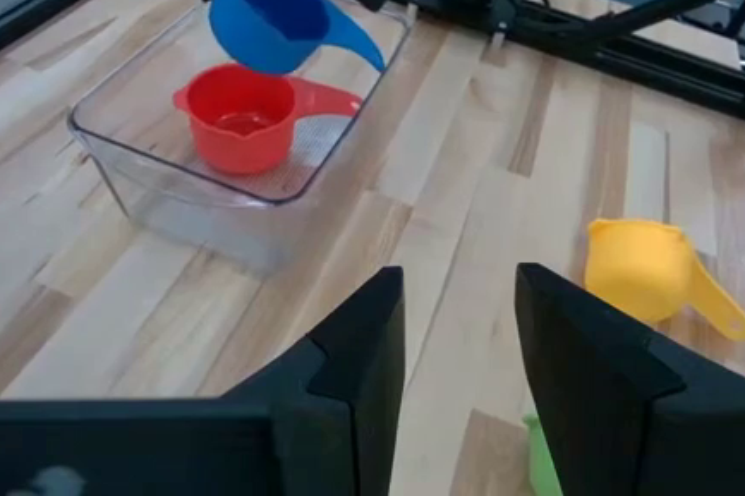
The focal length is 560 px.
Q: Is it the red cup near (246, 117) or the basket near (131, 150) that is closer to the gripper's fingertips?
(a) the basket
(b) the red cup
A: (a)
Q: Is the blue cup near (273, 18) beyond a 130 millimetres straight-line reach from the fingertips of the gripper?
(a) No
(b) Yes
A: (b)
